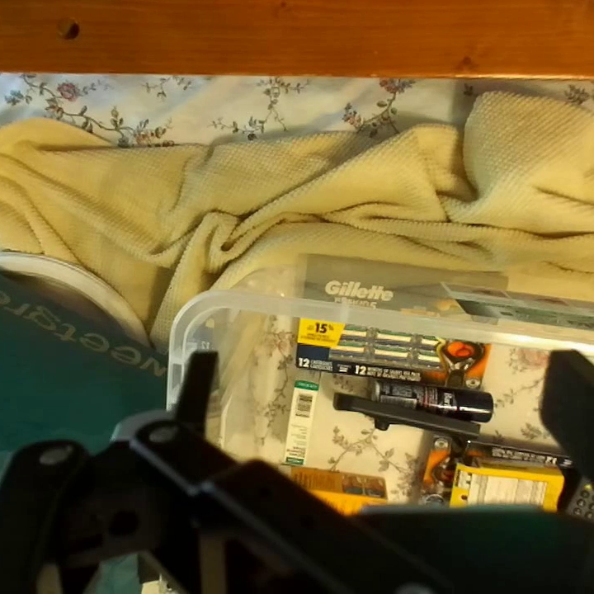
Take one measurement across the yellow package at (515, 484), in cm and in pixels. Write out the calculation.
Actual size ≈ 11.7 cm
Edges: (454, 482), (562, 486)
Apparent size = √((562 − 454)² + (486 − 482)²) = 108 px
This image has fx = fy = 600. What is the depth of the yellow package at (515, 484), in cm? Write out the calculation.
Depth = focal length × actual size / apparent size = 600 × 11.7 / 108 = 65.0 cm
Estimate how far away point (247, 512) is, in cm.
8.7
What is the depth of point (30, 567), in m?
0.083
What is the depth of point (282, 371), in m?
0.680
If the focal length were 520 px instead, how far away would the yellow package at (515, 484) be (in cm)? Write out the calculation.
Depth = focal length × actual size / apparent size = 520 × 11.7 / 108 = 56.3 cm
